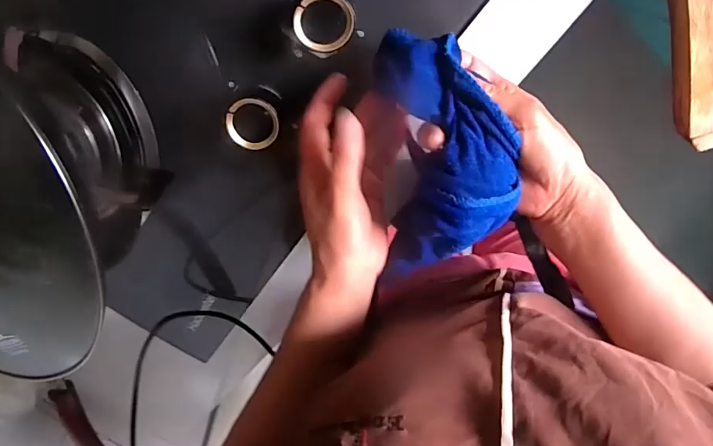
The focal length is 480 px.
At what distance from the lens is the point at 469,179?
279 millimetres

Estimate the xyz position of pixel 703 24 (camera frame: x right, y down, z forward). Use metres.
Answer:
(0.268, -0.146, 0.277)

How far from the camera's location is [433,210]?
0.297 metres

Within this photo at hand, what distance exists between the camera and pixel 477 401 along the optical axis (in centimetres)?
21.2

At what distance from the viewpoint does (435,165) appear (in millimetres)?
286

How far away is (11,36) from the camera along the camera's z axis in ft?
0.943

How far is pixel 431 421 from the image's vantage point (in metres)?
0.207

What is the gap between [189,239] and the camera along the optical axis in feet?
2.033

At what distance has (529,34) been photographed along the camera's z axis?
33.9cm

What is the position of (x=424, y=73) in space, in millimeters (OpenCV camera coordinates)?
(41, -91, 283)

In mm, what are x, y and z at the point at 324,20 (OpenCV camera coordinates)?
(-23, -134, 302)

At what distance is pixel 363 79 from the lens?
34.9 centimetres
